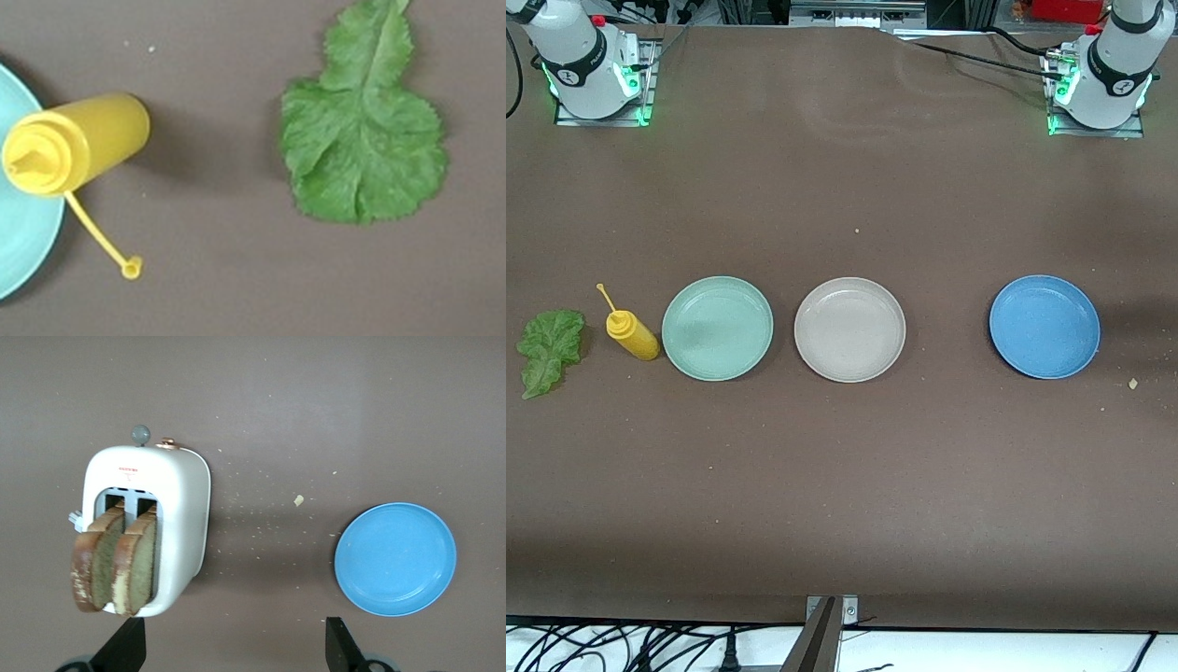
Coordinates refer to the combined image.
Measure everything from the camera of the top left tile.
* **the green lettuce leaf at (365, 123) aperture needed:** 10 cm
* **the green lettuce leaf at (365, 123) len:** 15 cm
